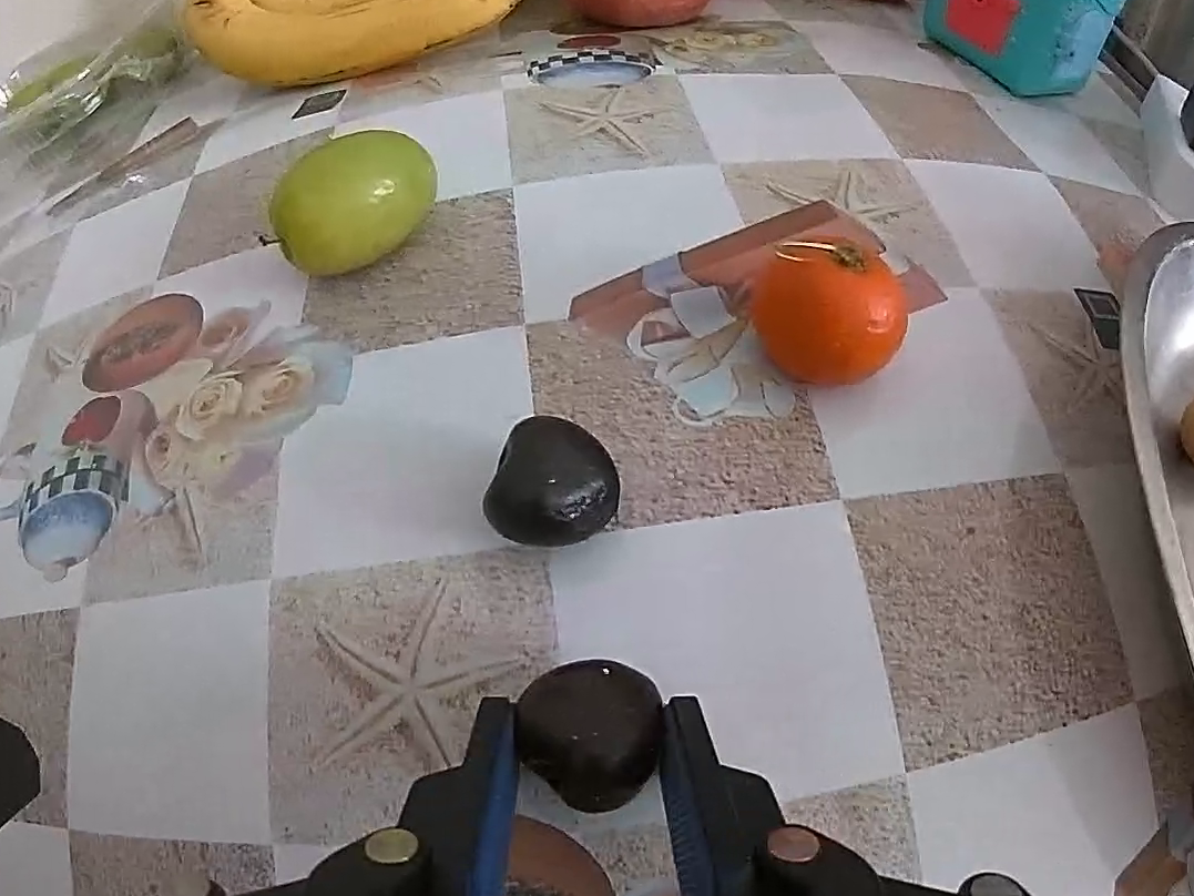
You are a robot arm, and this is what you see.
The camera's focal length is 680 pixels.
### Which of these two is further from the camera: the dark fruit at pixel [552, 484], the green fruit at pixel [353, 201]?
the green fruit

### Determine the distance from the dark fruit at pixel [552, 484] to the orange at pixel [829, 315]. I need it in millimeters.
approx. 70 millimeters

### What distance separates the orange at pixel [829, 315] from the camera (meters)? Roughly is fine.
approx. 0.13 meters

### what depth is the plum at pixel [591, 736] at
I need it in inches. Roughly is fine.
approx. 4 inches

